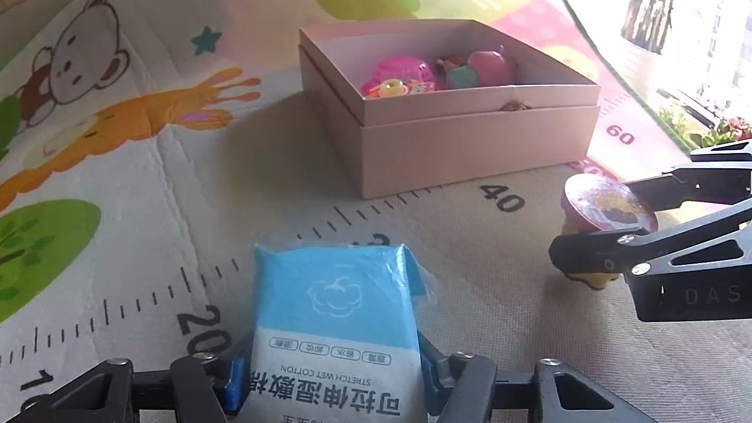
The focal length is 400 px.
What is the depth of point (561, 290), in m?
0.189
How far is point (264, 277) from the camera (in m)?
0.136
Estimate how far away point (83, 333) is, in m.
0.182
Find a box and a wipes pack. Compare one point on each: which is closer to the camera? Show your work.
Box: pixel (462, 147), depth ≈ 24.0 cm
Wipes pack: pixel (336, 316), depth ≈ 12.5 cm
Comparison: 12.5 < 24.0
Closer: wipes pack
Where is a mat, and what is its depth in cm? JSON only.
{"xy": [119, 210], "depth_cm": 25.9}
